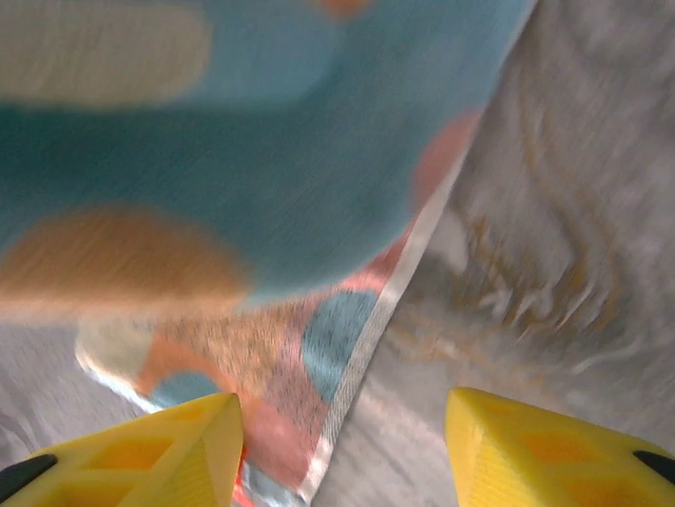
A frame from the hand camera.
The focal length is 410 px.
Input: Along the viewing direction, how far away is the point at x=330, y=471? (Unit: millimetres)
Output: 159 mm
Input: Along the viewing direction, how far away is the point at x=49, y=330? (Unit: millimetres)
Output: 234 mm
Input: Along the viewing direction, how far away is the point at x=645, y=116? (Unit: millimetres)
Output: 112 mm
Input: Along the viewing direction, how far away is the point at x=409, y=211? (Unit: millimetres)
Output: 135 mm
